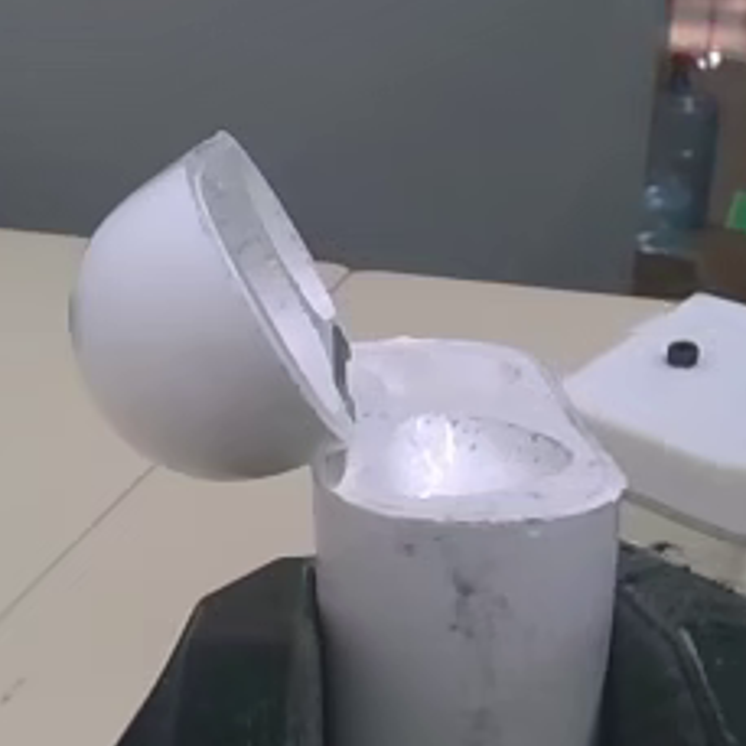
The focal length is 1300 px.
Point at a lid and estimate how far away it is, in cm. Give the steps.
Location: (203, 317)
Edges: (128, 201), (287, 466)
Size in the image = sqrt((287 - 128)^2 + (466 - 201)^2) = 309 px
True size ≈ 2.1 cm
Depth = focal length * true size / size in the image = 1300 * 2.1 / 309 = 8.8 cm
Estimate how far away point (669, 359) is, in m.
0.226
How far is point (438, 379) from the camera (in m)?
0.094
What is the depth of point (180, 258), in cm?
8.4
